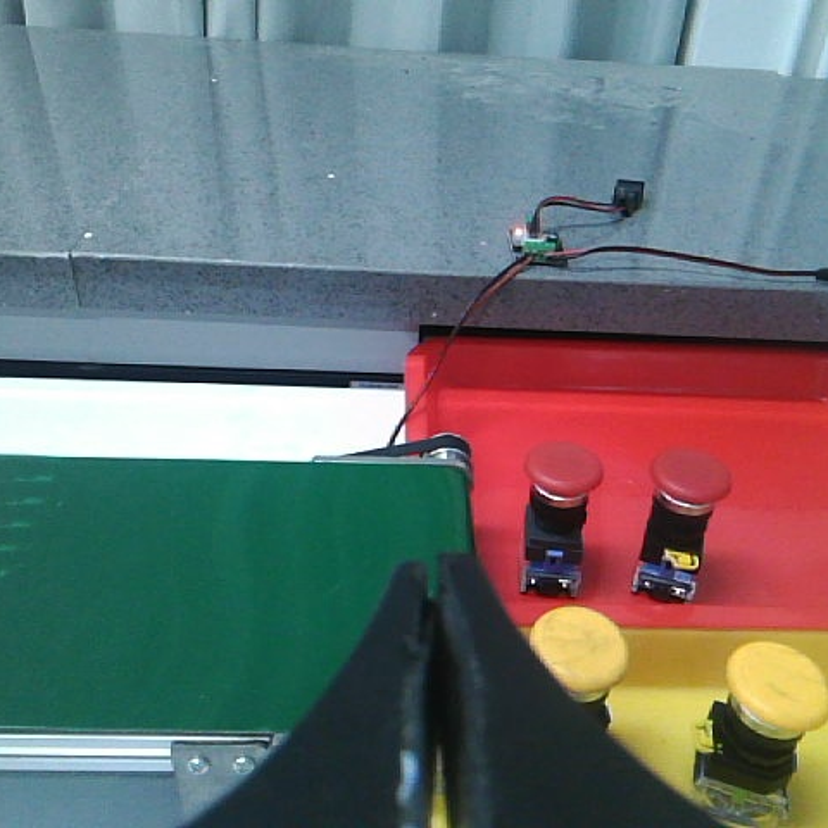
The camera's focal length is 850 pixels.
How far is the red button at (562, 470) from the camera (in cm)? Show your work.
True span ≈ 3.8 cm
Endpoints: (525, 470), (602, 470)
Span in the image = 602 - 525 = 77 px
Distance = focal length × true span / span in the image = 850 × 3.8 / 77 = 41.9 cm
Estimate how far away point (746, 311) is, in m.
0.562
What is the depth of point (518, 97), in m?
0.909
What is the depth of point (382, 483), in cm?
40.6
